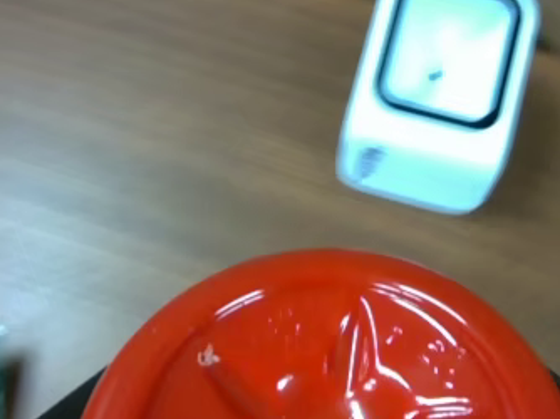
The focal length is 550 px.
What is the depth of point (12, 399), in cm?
29.0
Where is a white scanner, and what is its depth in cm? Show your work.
Position in the image: (430, 121)
Edges: (359, 64), (519, 106)
Size in pixels = sqrt((519 - 359)^2 + (106 - 64)^2) = 165 px
True size ≈ 9.2 cm
Depth = focal length * true size / size in pixels = 550 * 9.2 / 165 = 30.7 cm
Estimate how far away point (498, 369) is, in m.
0.075
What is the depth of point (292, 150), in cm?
36.1
